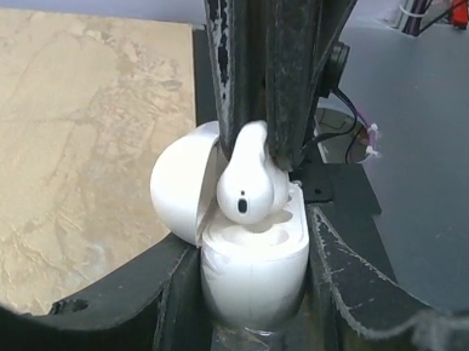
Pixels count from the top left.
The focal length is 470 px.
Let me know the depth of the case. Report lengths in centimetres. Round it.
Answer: 10
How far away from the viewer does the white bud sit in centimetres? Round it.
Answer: 10
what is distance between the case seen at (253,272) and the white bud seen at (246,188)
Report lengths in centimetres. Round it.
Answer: 2
